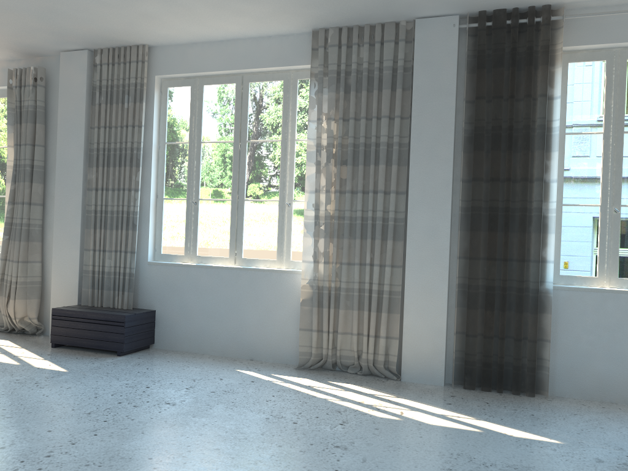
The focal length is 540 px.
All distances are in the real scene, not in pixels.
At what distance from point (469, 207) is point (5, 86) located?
220 inches

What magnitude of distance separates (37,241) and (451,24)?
4.97 m

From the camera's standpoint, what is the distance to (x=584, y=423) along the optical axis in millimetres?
3847

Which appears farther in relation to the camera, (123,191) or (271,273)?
(123,191)

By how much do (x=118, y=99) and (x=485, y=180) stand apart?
155 inches

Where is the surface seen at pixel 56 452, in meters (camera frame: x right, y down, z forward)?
(-1.41, 1.15, 2.97)

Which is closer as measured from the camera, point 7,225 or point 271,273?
point 271,273

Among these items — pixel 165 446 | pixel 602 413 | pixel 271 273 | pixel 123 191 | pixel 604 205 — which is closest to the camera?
pixel 165 446

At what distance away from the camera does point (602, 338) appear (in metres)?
4.43

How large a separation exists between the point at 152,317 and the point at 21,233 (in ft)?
6.08

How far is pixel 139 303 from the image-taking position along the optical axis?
587cm

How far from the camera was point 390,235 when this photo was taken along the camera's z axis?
4.88m

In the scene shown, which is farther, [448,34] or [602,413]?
[448,34]

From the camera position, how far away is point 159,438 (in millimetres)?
3243

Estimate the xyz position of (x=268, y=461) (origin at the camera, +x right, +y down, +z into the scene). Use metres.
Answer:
(-0.25, 1.20, 2.97)

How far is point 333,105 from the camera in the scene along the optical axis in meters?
5.09

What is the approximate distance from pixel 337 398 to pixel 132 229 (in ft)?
9.71

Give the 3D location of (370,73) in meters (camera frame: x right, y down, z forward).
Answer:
(0.53, -1.57, 5.05)

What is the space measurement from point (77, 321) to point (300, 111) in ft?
10.1

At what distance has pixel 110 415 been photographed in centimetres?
361

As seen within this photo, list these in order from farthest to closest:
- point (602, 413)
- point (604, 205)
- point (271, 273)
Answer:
1. point (271, 273)
2. point (604, 205)
3. point (602, 413)

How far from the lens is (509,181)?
454cm

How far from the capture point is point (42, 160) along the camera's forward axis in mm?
6198
